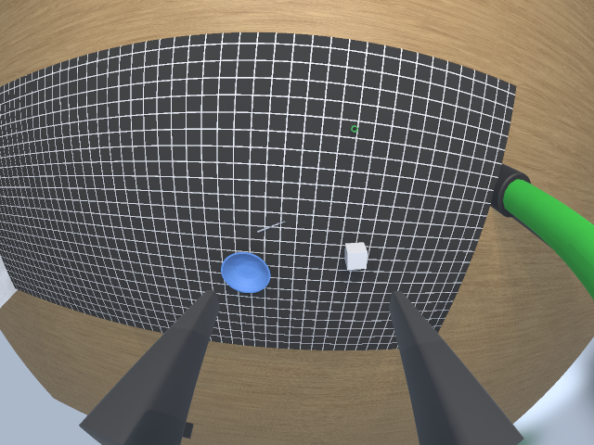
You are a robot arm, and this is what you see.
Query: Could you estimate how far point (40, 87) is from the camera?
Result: approx. 34 cm
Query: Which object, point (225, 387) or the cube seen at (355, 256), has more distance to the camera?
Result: point (225, 387)
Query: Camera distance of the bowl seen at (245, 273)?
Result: approx. 49 cm
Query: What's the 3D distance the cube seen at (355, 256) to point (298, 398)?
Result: approx. 229 cm
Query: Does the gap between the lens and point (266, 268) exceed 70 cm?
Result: no
